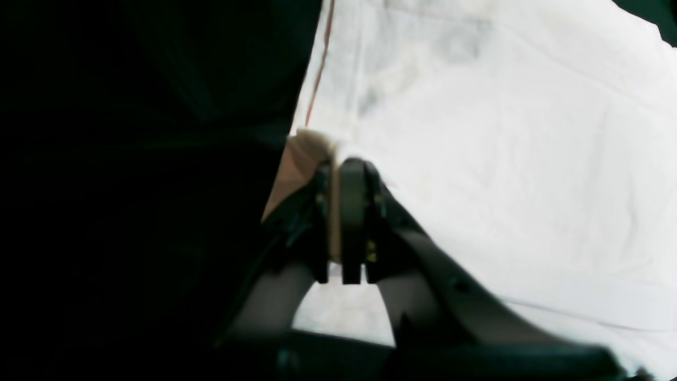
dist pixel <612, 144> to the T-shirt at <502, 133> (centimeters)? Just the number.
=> 11
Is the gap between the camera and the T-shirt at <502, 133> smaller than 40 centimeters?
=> Yes.
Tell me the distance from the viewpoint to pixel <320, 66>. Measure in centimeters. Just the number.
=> 19
